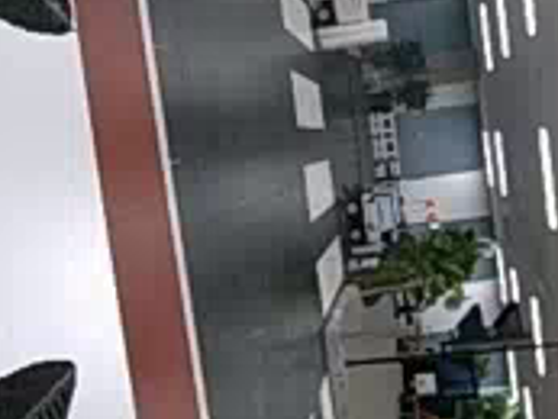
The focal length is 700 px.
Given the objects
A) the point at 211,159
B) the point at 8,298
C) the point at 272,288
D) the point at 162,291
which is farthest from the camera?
the point at 272,288

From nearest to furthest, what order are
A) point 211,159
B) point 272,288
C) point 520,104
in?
point 211,159, point 272,288, point 520,104

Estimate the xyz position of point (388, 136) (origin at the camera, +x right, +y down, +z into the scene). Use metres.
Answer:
(1.515, -0.997, 9.502)

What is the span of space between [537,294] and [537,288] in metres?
0.083

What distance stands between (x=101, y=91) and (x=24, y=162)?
2.343 meters

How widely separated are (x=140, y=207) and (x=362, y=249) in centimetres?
629.6

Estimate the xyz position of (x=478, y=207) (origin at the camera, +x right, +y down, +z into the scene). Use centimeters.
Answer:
(266.9, -2.2, 913.0)

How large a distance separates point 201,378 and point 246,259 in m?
1.211

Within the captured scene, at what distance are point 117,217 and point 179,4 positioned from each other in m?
1.507

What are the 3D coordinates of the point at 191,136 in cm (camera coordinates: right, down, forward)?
(-45.3, -38.7, 377.6)

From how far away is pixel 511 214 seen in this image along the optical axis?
843.8 cm

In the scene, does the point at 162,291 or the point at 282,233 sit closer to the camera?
the point at 162,291

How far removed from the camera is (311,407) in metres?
5.792

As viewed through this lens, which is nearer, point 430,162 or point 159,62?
point 159,62

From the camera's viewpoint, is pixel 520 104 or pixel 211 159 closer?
pixel 211 159

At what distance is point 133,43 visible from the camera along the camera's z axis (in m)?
3.120

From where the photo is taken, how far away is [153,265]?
309.0 cm

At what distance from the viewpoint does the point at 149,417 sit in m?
2.860

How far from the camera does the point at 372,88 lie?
30.952 feet

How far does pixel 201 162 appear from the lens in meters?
3.888

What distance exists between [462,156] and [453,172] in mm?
254

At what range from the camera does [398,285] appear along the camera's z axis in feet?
28.491

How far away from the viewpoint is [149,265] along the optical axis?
10.050 ft
